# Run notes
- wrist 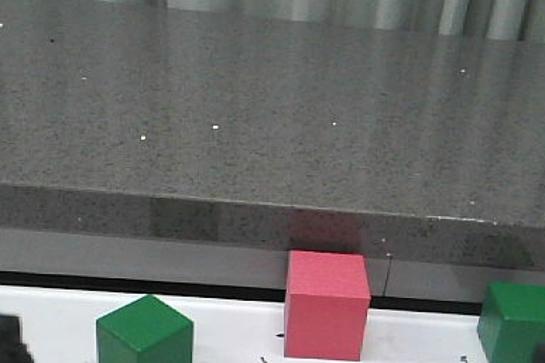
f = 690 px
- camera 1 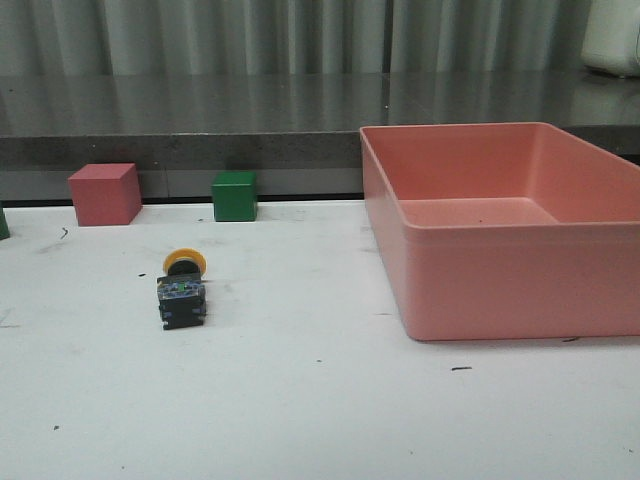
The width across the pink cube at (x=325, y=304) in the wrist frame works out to 2.4 inches.
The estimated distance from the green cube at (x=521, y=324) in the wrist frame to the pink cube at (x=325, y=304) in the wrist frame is 5.9 inches.
